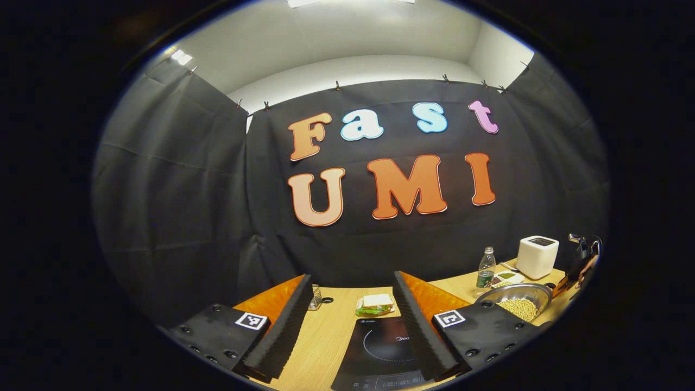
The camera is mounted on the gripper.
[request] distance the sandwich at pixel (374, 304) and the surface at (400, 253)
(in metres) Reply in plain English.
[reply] That's roughly 0.346 m.
